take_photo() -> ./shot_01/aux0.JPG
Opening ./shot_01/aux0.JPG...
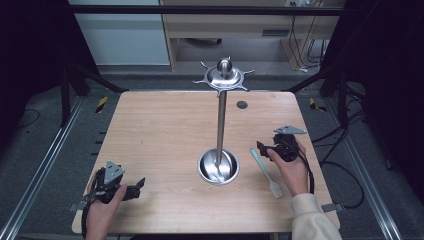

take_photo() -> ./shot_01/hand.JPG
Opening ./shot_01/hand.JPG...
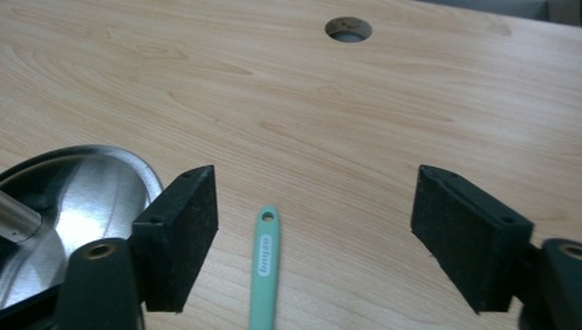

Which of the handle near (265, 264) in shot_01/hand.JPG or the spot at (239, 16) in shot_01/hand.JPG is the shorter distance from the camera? handle near (265, 264) in shot_01/hand.JPG
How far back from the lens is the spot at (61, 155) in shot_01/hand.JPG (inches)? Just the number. 8.7
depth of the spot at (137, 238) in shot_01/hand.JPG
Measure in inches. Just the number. 2.6
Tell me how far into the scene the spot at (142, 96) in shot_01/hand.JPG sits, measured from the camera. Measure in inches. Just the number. 10.4
